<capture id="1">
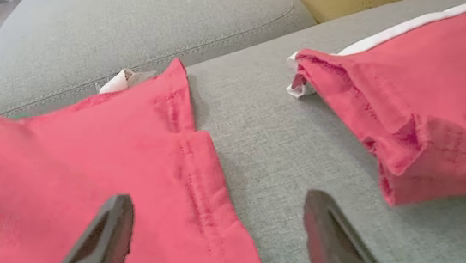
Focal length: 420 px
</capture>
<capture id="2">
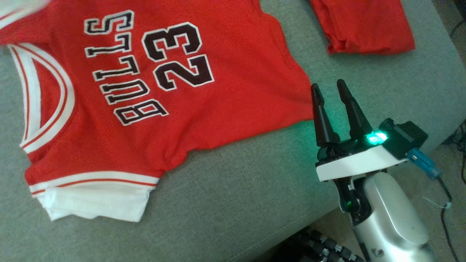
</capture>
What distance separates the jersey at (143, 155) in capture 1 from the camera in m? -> 0.237
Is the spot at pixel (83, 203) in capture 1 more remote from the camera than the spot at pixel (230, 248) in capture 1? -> yes
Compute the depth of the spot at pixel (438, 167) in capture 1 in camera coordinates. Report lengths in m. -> 0.159
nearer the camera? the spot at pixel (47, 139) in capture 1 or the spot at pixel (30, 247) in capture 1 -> spot at pixel (30, 247) in capture 1
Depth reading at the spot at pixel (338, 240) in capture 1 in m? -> 0.090
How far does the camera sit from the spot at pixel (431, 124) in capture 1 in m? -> 0.159
